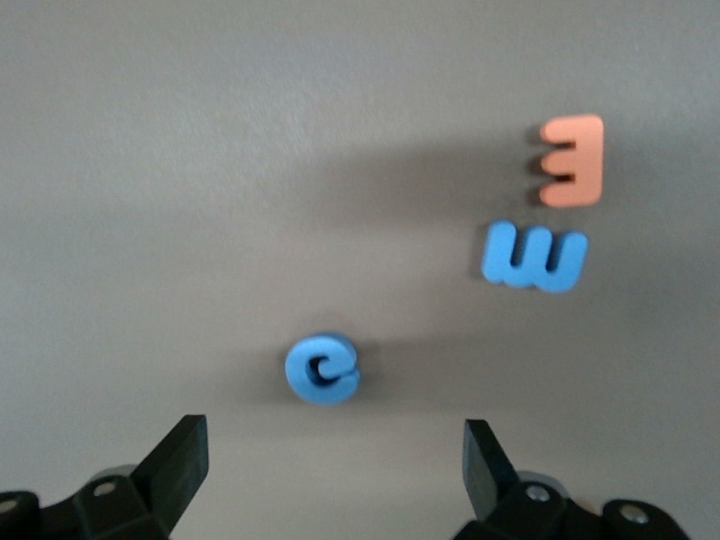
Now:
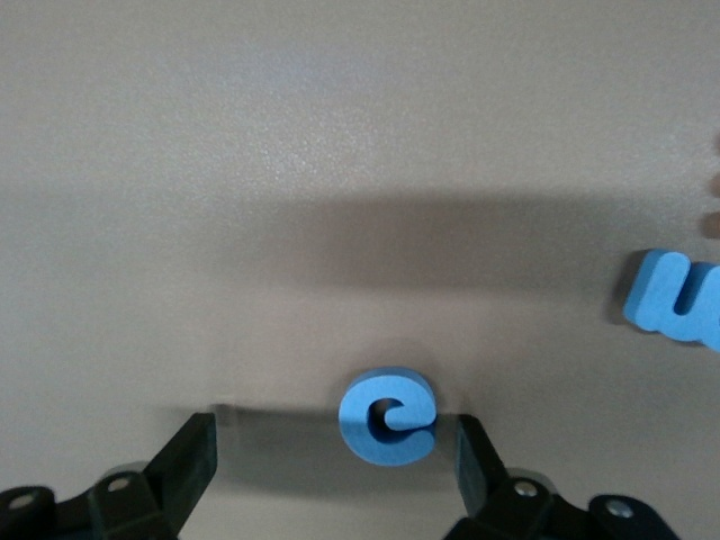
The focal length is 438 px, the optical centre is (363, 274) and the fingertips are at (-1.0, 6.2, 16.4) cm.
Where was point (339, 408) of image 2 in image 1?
[285, 367]
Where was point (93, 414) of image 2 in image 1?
[116, 401]
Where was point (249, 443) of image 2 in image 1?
[230, 403]
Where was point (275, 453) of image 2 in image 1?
[250, 408]
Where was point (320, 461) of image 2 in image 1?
[282, 408]
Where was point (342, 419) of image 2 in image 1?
[288, 374]
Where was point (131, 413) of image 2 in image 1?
[142, 396]
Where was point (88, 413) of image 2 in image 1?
[112, 401]
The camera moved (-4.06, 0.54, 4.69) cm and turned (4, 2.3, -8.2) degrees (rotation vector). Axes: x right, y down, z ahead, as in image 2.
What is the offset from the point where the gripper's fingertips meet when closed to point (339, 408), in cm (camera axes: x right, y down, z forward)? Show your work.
Same point in image 1: (285, 367)
Lens distortion: small
With the camera's turn undone = (285, 367) rotated by (-4, -2.3, 8.2) degrees = (250, 387)
Shift in x = 250 - 339 = -89 px
Pixels from centre = 250 - 363 = -113 px
Depth = (focal length * move right - pixels from centre * move ahead) / shift = (438 * (-4.06) - (-113) * 4.69) / (-89) = (-1778.28 - (-529.97)) / (-89) = -1248.31 / (-89) = 14.0 cm
Right of the camera = (x - centre x) * depth / focal length = (339 - 363) * 14.0 / 438 = -0.8 cm
Down from the camera = (y - centre y) * depth / focal length = (408 - 274) * 14.0 / 438 = 4.3 cm
Offset = (right, down, depth) - fingertips = (-0.8, 4.3, 14.0) - (-1.0, 6.2, 16.4) = (0.2, -1.9, -2.4) cm
If I closed now, would that point be between the fingertips? no
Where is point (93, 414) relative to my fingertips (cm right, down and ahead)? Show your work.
Same point in image 1: (116, 401)
Lens distortion: small
With the camera's turn undone = (116, 401) rotated by (-4, -2.3, 8.2) degrees = (68, 399)
Shift in x = 68 - 93 = -25 px
Pixels from centre = 68 - 363 = -295 px
Depth = (focal length * move right - pixels from centre * move ahead) / shift = (438 * (-4.06) - (-295) * 4.69) / (-25) = (-1778.28 - (-1383.55)) / (-25) = -394.73 / (-25) = 15.8 cm
Right of the camera ~ -9.9 cm
Down from the camera ~ 5.1 cm
Offset = (right, down, depth) - fingertips = (-9.9, 5.1, 15.8) - (-1.0, 6.2, 16.4) = (-8.9, -1.1, -0.6) cm
If I closed now, would that point be between the fingertips? no
